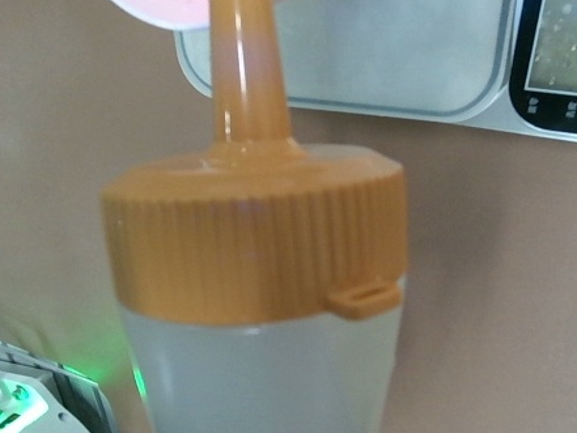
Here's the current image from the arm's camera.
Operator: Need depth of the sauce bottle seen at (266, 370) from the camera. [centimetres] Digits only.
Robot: 9.5
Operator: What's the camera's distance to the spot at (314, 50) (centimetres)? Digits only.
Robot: 21.2
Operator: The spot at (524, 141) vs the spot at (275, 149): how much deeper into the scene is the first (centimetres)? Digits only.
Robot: 10.8
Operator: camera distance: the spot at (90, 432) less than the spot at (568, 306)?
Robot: no
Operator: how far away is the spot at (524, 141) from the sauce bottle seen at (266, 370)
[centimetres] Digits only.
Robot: 17.8
